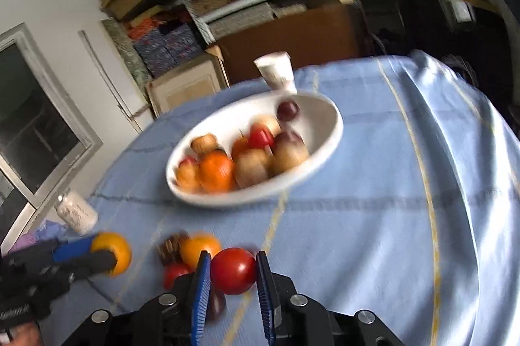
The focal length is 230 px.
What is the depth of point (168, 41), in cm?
126.5
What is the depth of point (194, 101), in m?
0.672
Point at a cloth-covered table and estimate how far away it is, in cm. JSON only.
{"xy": [378, 244], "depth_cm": 15.9}
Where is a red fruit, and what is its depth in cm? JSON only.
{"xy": [233, 270], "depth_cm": 11.6}
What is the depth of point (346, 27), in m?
0.789
